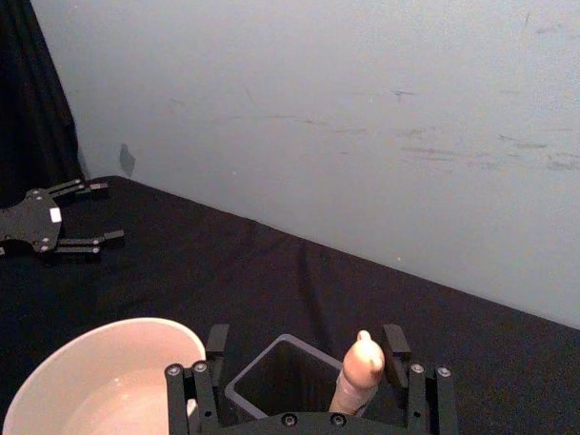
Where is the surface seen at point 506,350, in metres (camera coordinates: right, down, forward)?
(0.206, 0.127, 0.355)

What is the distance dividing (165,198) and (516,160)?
585 mm

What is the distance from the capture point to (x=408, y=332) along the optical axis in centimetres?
38.4

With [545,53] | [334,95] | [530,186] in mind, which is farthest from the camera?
[334,95]

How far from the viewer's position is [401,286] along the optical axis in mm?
446

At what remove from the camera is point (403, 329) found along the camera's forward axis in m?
0.388

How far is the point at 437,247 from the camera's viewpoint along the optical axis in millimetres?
445

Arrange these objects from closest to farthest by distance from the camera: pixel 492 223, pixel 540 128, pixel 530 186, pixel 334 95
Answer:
pixel 540 128
pixel 530 186
pixel 492 223
pixel 334 95

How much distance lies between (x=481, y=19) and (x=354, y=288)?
0.985 feet

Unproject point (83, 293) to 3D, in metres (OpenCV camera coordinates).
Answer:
(-0.261, 0.096, 0.469)

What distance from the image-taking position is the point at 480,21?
33.0 cm

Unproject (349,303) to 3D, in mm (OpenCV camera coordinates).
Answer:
(67, 98, 427)

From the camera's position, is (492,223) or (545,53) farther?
(492,223)

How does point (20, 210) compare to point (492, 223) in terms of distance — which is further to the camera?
point (492, 223)

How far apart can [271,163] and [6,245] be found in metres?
0.335

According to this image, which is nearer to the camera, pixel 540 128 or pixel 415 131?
pixel 540 128

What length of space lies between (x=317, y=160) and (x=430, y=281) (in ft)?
0.683

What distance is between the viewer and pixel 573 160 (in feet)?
1.079

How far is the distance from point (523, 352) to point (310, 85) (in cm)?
36.8

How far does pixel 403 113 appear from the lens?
1.331 ft

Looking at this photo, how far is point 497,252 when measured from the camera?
40.3cm

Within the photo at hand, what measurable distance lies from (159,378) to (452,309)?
304 millimetres

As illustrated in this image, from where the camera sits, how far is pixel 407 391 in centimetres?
12.9
